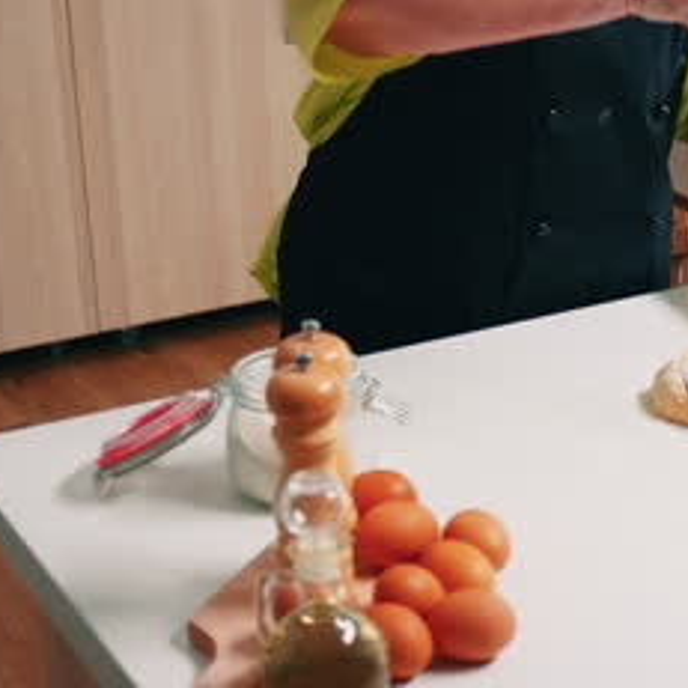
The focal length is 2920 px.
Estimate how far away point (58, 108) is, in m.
4.43
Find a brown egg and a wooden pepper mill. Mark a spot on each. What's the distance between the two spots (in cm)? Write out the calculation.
Brown egg: pixel (394, 534), depth ≈ 209.0 cm
Wooden pepper mill: pixel (311, 436), depth ≈ 198.8 cm
Gap in the image plane ≈ 8.9 cm
Depth gap = 209.0 - 198.8 = 10.2 cm
Straight-line distance = √(gap in the image plane² + depth gap²) = √(8.9² + 10.2²) = 13.5 cm
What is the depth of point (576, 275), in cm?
278.5
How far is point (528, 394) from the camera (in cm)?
249.7
